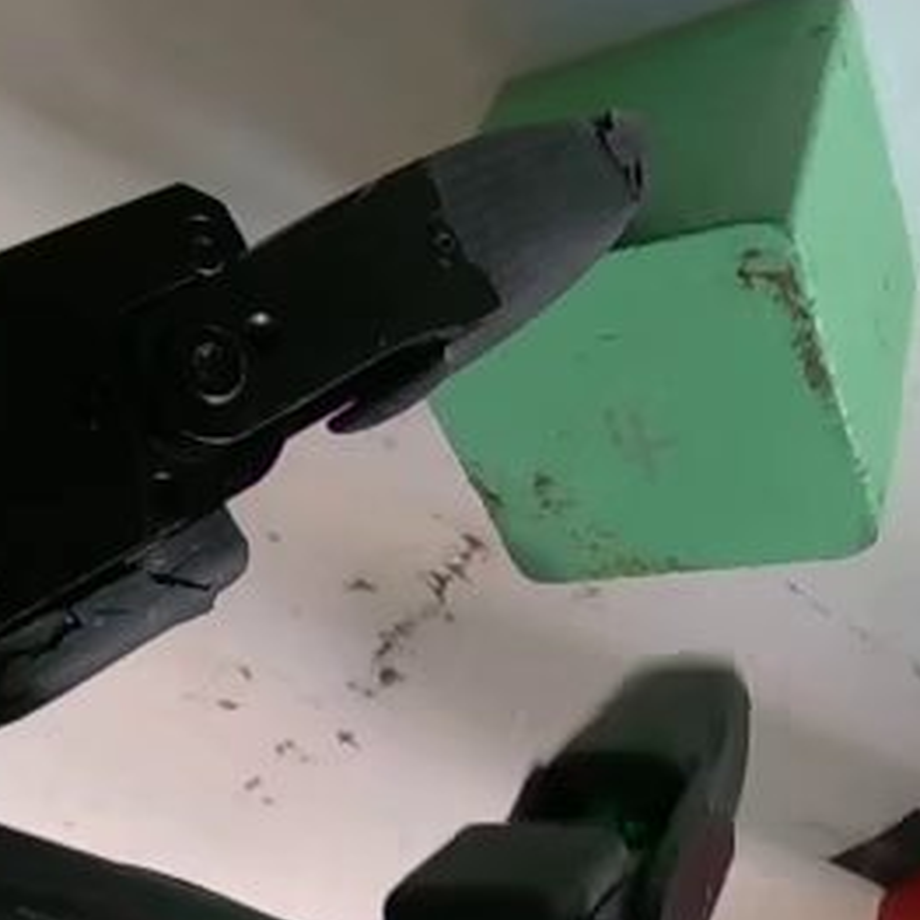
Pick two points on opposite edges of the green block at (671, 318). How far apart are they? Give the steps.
True size: about 6.6 cm
Edges: (648, 35), (693, 569)
Size in pixels = sqrt((693 - 648)^2 + (569 - 35)^2) = 536 px
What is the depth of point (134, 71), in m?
0.20
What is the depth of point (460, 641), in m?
0.28
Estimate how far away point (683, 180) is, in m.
0.14
